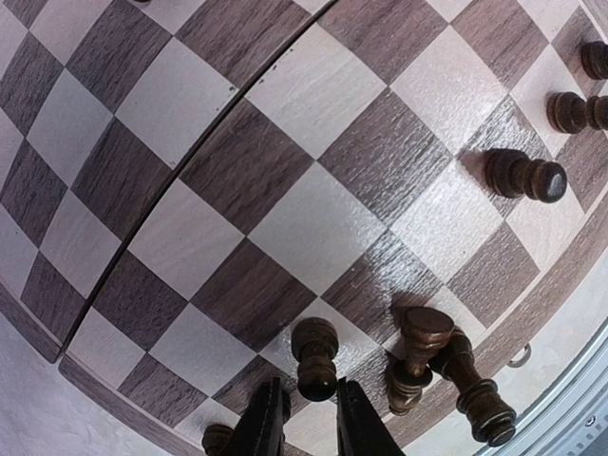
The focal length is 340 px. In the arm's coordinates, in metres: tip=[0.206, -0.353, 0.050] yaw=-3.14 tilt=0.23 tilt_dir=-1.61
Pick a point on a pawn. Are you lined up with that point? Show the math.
Pawn: pixel (316, 347)
Where the gripper would land: (309, 394)
Offset right in the image ≈ 0.002 m
Offset up in the image ≈ 0.014 m
Image right, in the arm's axes = (cos(yaw), sin(yaw)) = (cos(-3.14), sin(-3.14)) = (-1.000, -0.002)
Image up, in the arm's axes = (-sin(yaw), cos(yaw)) = (0.002, -1.000)
Move = offset right × image right + offset up × image up = 0.002 × (-1.000, -0.002) + 0.014 × (0.002, -1.000) = (-0.002, -0.014) m
Target = tip + move = (0.206, -0.353) + (-0.002, -0.014) = (0.204, -0.367) m
Length of the move = √((-0.002)² + (-0.014)²) = 0.014 m
Lined up (within 0.02 m)? 0.014 < 0.02, so yes
